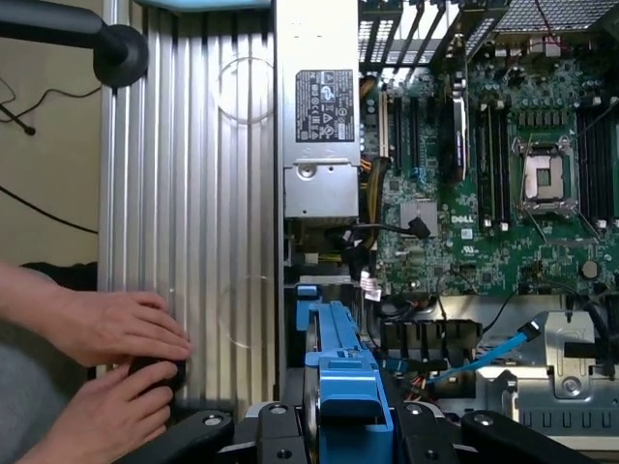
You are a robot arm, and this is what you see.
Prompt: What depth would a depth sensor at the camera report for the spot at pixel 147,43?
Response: 0.515 meters

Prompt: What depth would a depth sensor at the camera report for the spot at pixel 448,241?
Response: 0.462 meters

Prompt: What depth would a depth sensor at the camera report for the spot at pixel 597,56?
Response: 0.468 meters

